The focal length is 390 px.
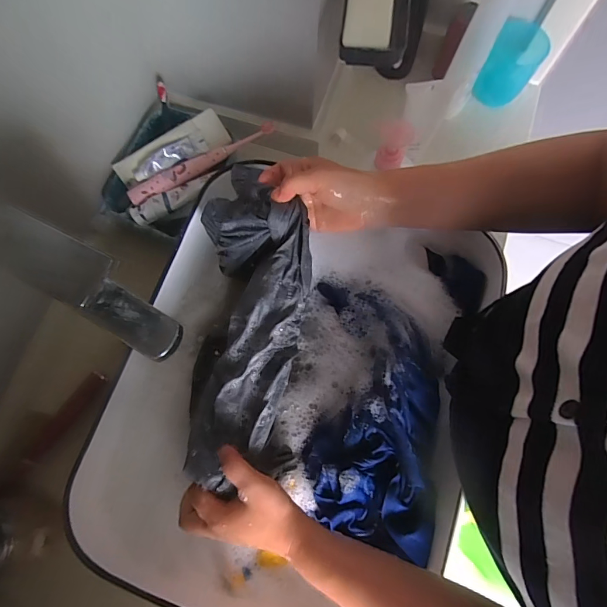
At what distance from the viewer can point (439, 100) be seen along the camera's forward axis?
0.57 m

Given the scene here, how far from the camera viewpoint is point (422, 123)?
60.2 cm

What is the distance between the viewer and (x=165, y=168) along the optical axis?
1.894 ft

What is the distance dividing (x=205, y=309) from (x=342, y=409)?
0.21 metres

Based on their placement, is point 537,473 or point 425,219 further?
point 425,219

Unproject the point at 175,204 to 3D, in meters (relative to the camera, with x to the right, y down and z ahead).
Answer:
(-0.183, -0.140, 0.559)

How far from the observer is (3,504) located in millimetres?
432

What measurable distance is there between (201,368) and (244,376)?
0.10 meters

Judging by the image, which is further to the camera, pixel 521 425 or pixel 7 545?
pixel 7 545

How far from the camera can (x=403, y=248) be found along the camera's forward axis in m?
0.54

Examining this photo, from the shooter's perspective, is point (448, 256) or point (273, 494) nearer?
point (273, 494)

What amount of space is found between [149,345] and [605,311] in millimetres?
328

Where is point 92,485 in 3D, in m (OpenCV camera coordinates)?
(-0.246, 0.213, 0.437)

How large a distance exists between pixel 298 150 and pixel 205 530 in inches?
22.43

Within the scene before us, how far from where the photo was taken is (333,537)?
0.35 metres

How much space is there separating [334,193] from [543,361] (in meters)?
0.24

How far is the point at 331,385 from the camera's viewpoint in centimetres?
48.2

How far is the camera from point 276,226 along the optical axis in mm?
402

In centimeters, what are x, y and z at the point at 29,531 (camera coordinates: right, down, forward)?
(-31.5, 26.3, 42.5)

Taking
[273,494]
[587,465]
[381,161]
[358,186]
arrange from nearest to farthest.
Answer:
1. [587,465]
2. [273,494]
3. [358,186]
4. [381,161]

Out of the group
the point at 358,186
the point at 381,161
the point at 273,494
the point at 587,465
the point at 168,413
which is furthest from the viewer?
the point at 381,161

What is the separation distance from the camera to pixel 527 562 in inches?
8.59

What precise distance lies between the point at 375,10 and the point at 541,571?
62.1cm
